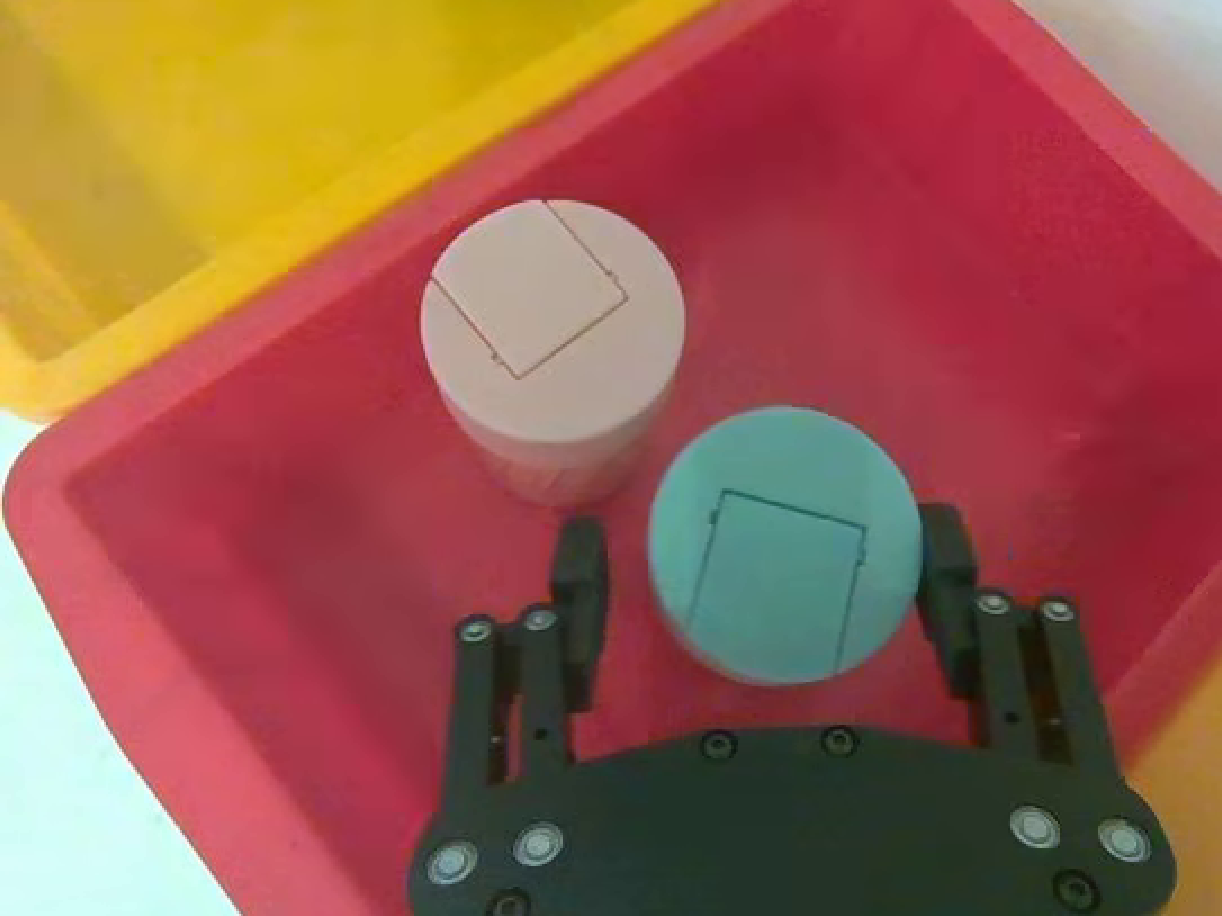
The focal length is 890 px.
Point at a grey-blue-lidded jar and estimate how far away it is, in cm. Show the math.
Position in the image: (782, 516)
Edge pixels: (785, 408), (785, 683)
Size in the image = 683 - 408 = 275 px
True size ≈ 5.1 cm
Distance = focal length × true size / size in the image = 890 × 5.1 / 275 = 16.5 cm
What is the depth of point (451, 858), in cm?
10.3
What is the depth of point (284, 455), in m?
0.211
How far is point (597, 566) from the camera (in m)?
0.161
